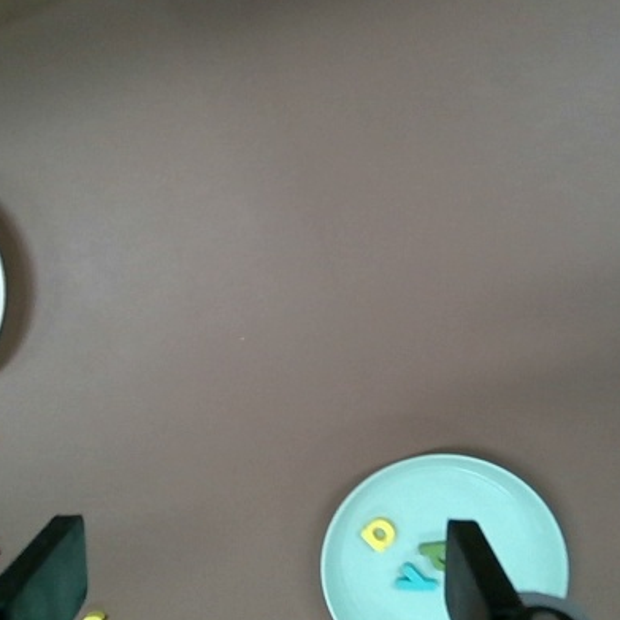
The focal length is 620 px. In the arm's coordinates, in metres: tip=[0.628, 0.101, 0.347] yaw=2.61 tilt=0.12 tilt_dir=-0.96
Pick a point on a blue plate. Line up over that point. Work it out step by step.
Blue plate: at (382, 593)
Going straight down, the gripper lands at: (340, 353)
Offset right in the picture: about 0.034 m
Offset up in the picture: about -0.206 m
Picture right, in the arm's axes = (cos(yaw), sin(yaw)) = (cos(2.61), sin(2.61)) = (-0.862, 0.507)
Picture up, in the arm's axes = (-sin(yaw), cos(yaw)) = (-0.507, -0.862)
Move = offset right * picture right + offset up * picture up = 0.034 * (-0.862, 0.507) + (-0.206) * (-0.507, -0.862) = (0.075, 0.195) m
New position = tip + move = (0.628, 0.101) + (0.075, 0.195) = (0.703, 0.296) m
Distance to move = sqrt(0.075^2 + 0.195^2) = 0.209 m
Lined up before moving (within 0.02 m)? 0.209 >= 0.02, so no
